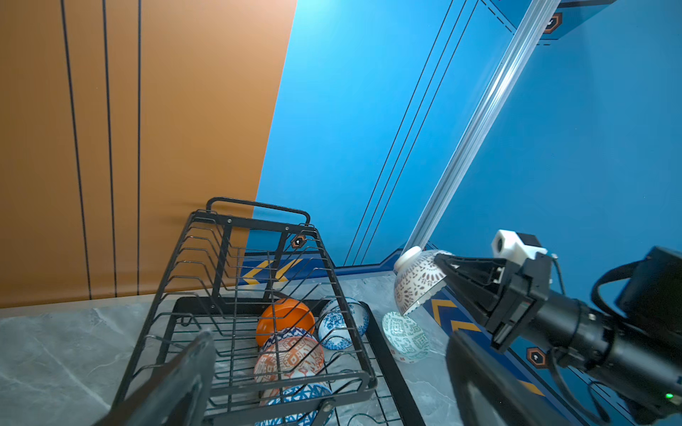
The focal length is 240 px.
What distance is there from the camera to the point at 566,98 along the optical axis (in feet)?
1.853

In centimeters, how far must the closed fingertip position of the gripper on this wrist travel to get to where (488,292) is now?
23.6

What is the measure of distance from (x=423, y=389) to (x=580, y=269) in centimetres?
42.6

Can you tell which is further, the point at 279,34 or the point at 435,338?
the point at 435,338

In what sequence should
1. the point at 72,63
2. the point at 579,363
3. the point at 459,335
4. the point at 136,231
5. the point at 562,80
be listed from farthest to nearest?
1. the point at 562,80
2. the point at 136,231
3. the point at 72,63
4. the point at 579,363
5. the point at 459,335

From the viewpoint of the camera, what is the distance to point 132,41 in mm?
330

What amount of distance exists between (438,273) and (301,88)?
0.385m

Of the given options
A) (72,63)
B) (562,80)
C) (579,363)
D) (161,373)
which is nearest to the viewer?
(161,373)

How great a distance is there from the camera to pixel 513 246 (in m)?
0.316

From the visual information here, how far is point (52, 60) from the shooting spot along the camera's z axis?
306 mm

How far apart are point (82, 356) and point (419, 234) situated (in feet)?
2.820

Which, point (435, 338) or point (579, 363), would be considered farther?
point (435, 338)

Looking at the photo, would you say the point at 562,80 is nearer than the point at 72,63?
No

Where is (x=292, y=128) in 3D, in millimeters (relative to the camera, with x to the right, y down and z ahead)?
(-82, -154, 490)

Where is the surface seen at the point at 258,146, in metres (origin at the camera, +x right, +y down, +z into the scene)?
(-0.147, -0.117, 0.476)

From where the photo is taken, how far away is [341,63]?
0.472m

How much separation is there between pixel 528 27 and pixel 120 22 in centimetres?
86.4

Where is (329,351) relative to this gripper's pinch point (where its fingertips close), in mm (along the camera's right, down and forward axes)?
(-7, 240, 426)

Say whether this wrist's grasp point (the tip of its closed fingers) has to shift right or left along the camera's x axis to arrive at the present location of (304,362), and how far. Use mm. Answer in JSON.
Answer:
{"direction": "left", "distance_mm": 45}

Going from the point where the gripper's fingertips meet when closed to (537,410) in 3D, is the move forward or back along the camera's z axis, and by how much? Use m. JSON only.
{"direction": "back", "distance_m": 0.034}

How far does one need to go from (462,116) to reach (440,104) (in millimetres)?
111

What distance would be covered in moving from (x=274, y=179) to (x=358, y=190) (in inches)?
9.28

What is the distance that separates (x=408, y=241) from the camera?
2.893ft

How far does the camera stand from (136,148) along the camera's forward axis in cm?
38.9

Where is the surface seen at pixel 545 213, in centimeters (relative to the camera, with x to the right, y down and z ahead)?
(52.2, 1.1, 58.4)

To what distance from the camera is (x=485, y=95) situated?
2.251 ft

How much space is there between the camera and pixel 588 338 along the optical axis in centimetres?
21.7
